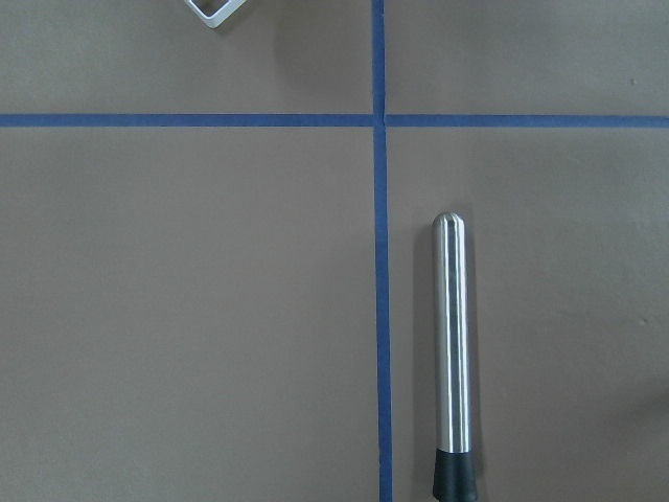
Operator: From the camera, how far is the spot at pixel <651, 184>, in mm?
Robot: 386 millimetres
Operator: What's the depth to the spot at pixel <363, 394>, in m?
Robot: 0.368 metres
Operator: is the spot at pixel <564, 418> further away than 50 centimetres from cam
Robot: No
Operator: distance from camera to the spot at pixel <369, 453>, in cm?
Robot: 36.6 centimetres
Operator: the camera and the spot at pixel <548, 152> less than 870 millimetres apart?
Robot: Yes
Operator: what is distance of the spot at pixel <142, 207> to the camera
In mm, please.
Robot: 368 millimetres
